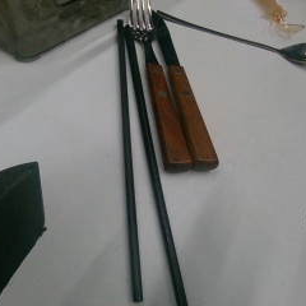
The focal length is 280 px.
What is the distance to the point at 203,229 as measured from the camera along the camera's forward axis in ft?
0.492

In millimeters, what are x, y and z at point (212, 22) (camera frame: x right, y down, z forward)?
(66, -145, 306)

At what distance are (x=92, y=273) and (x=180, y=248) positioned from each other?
0.045m

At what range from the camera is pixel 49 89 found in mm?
196

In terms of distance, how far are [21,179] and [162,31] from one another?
9.04 inches

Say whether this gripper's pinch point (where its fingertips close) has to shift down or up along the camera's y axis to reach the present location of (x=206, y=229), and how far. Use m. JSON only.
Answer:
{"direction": "down", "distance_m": 0.034}

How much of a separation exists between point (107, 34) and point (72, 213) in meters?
0.177

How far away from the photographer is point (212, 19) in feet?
1.015

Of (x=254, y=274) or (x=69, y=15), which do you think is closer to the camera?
(x=254, y=274)

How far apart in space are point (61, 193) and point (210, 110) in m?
0.125

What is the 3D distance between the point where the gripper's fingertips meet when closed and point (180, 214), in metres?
0.048

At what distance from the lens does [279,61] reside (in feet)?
0.905

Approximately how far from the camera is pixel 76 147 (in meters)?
0.169

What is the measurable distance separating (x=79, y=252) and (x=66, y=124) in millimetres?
85

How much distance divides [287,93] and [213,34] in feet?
0.329

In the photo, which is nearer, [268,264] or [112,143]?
[268,264]

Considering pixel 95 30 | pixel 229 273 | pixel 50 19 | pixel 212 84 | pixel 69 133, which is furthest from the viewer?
pixel 95 30

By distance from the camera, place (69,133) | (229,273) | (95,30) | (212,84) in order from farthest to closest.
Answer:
1. (95,30)
2. (212,84)
3. (69,133)
4. (229,273)

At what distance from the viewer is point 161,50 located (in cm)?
24.3

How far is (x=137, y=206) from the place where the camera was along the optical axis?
152 mm

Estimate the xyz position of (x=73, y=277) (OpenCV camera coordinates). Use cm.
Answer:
(-3.6, 5.6, 12.4)

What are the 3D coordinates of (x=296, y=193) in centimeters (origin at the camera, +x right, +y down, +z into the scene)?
(9.1, 2.6, 17.6)

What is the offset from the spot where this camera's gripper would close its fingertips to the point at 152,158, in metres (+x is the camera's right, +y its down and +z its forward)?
(-0.009, -0.004, 0.056)

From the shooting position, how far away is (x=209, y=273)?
136 mm

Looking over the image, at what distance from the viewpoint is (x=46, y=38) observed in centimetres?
21.1

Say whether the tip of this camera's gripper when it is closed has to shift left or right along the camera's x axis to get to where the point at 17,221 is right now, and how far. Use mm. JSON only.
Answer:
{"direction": "left", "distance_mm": 44}

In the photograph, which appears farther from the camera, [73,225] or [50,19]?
[50,19]
